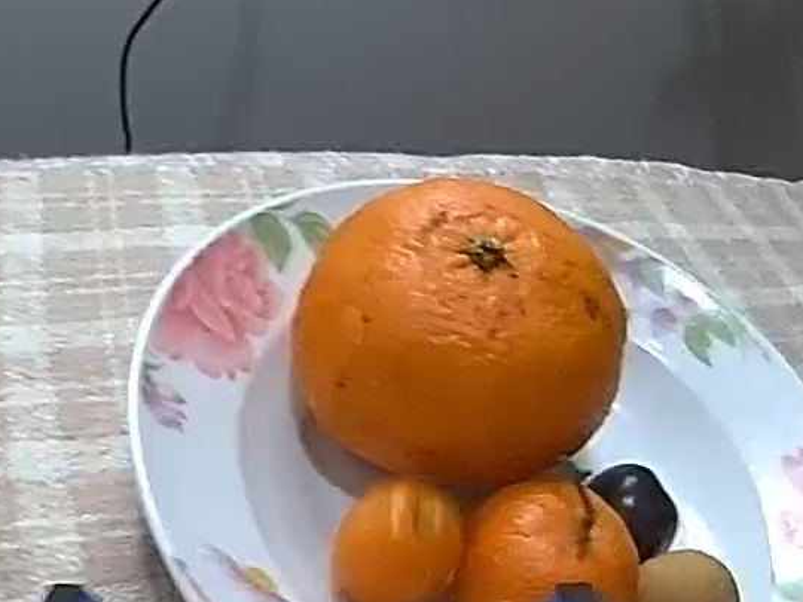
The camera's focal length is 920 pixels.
width across the large orange seen at [460, 327] ... 7 cm
